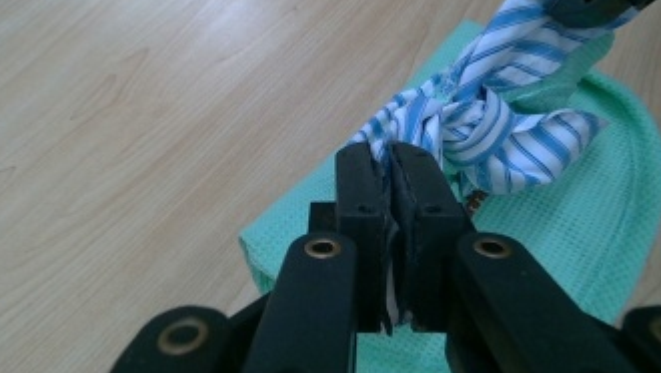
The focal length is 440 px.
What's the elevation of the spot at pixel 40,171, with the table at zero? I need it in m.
0.000 meters.
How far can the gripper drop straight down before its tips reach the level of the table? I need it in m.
0.081 meters.
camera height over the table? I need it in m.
0.183 meters.
